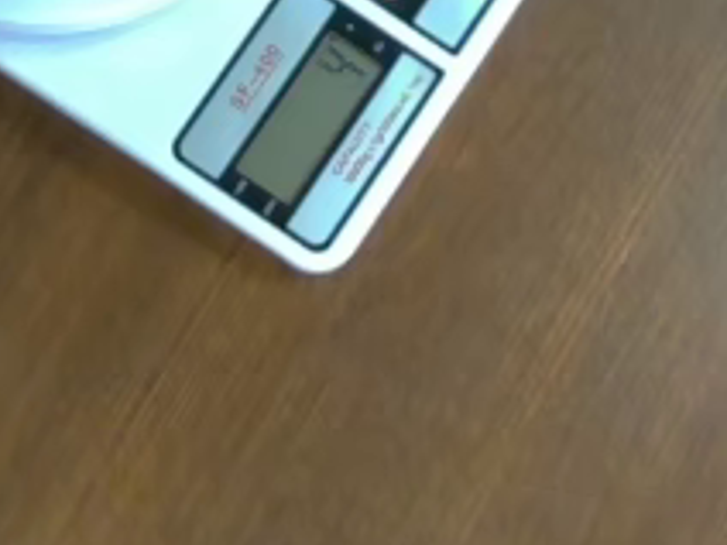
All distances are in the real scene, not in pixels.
### Find the distance between point (42,63) and point (125,176). Use a full sentence.
Measured in 3D, the distance from point (42,63) to point (125,176) is 4.4 cm.

### Find the depth of point (529,382). Use a full sentence.
Along the camera's viewing axis, point (529,382) is 34.4 cm out.

### Could you work out the distance between point (114,63) and point (529,382)? Use a full sentence.
Measured point to point, point (114,63) and point (529,382) are 15.8 cm apart.

### Judging from the image, how far is point (649,87) from point (310,368)? Use a full sentence.
The distance from point (649,87) to point (310,368) is 13.8 cm.

